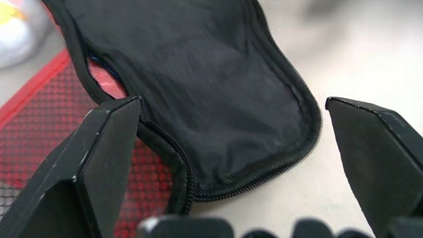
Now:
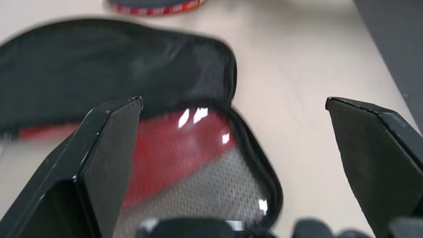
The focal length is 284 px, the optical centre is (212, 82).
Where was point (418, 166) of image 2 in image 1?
on the gripper
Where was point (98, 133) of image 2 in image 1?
on the gripper
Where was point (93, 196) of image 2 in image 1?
on the gripper
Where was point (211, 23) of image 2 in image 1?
out of view
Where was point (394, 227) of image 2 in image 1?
on the gripper
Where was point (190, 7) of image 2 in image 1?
out of view
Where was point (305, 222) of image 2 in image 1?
on the gripper
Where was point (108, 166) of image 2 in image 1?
on the gripper
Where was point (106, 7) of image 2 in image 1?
out of view
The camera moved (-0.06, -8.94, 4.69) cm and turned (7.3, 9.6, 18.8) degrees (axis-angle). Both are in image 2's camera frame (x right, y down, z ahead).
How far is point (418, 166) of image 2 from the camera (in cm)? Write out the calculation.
In image 1: it moves with the camera, so can't triangulate
Estimated depth ≈ 6.1 cm
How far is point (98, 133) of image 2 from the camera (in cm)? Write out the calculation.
In image 1: it moves with the camera, so can't triangulate
Estimated depth ≈ 6.8 cm
